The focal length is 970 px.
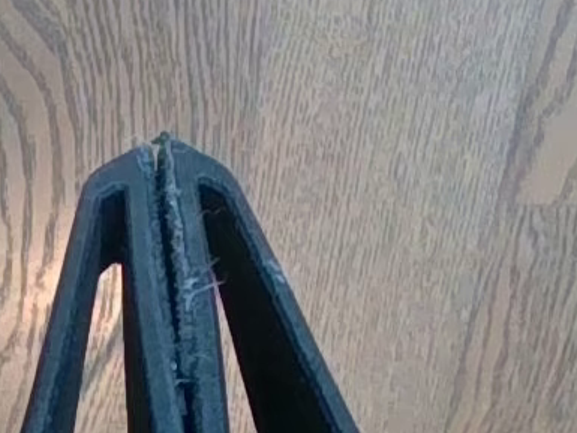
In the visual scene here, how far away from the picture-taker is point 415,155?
48.1cm

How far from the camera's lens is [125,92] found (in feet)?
1.454

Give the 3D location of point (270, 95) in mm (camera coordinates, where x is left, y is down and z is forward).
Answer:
(11, -56, 456)

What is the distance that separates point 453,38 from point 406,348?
0.162 metres

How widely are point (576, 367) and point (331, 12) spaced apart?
0.771 ft

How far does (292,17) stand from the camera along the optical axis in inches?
17.46

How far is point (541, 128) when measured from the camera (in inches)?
19.17

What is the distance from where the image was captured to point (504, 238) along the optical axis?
507 mm

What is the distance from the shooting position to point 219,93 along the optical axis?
0.451 meters

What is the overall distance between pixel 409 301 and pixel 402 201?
5.6 cm

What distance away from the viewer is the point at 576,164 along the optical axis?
498 millimetres

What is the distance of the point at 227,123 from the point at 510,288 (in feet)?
0.557

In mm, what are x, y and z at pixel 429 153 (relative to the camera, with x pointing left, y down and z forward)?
(-63, -29, 481)

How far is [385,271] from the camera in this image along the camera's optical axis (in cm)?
50.3

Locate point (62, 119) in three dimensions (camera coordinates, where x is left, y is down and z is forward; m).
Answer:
(0.107, -0.045, 0.443)

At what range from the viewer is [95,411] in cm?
50.9
